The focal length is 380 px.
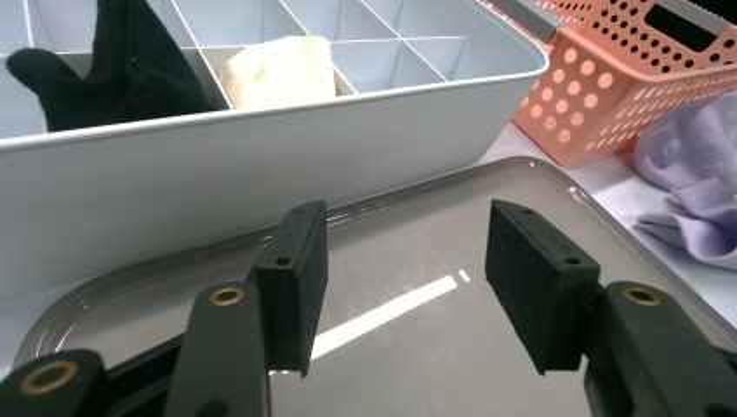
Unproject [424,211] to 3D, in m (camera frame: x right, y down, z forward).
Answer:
(0.033, 0.001, 0.223)

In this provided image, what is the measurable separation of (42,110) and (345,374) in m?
0.146

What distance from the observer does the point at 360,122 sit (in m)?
0.157

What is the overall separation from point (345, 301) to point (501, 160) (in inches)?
6.29

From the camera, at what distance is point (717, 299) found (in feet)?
0.770

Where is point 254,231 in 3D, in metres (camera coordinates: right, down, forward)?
(-0.055, 0.011, 0.181)

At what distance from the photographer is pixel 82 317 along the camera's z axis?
0.467ft

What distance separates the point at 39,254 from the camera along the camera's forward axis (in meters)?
0.126

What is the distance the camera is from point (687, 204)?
25.4 centimetres

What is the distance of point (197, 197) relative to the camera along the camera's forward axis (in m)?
0.143

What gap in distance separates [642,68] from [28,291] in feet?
1.936

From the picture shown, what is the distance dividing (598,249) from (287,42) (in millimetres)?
222

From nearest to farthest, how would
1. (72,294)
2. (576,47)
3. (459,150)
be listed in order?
(72,294), (459,150), (576,47)

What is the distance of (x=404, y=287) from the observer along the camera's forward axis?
0.610 ft

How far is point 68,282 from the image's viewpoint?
14.5 centimetres

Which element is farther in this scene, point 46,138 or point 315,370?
point 315,370

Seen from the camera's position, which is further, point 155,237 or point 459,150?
point 459,150

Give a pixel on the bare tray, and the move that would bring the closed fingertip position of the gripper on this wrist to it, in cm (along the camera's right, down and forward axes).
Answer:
[409, 235], offset (1.2, 0.7, 9.5)
